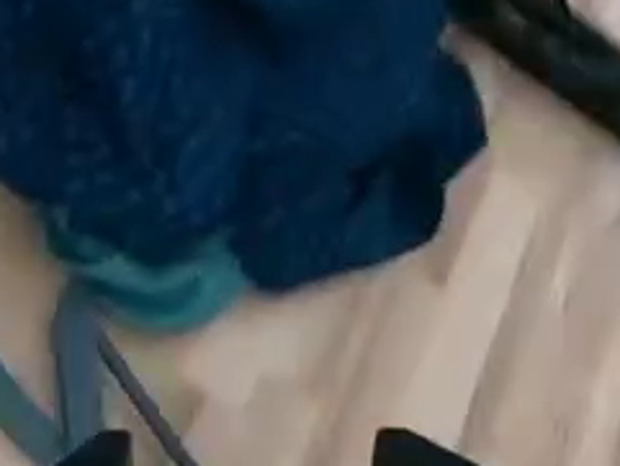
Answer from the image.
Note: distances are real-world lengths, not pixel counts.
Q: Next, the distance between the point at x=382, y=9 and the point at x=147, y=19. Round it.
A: 0.16 m
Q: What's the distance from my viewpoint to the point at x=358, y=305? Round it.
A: 0.55 m
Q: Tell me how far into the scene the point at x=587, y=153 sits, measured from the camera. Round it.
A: 0.72 m
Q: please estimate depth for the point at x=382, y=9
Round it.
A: 0.52 m
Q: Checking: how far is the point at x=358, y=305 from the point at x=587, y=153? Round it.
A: 0.28 m
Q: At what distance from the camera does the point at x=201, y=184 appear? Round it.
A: 0.42 m
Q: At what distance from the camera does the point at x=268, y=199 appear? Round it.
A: 0.47 m
